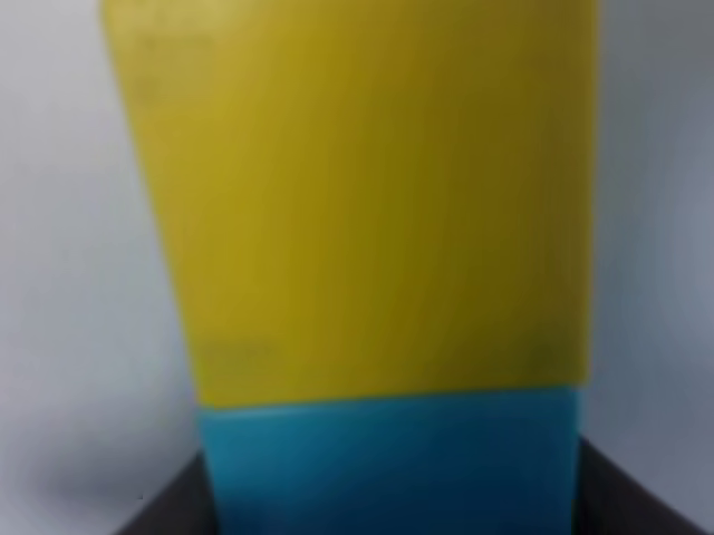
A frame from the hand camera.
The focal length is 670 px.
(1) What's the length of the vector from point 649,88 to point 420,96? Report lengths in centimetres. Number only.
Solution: 4.7
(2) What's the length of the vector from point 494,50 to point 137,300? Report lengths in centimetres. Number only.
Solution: 6.8
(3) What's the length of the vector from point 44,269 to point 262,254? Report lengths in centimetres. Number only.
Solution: 4.8
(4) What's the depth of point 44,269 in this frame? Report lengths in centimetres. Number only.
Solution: 10.4
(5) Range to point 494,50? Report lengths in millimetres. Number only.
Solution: 68
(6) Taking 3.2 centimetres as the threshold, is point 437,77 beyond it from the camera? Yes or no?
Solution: yes
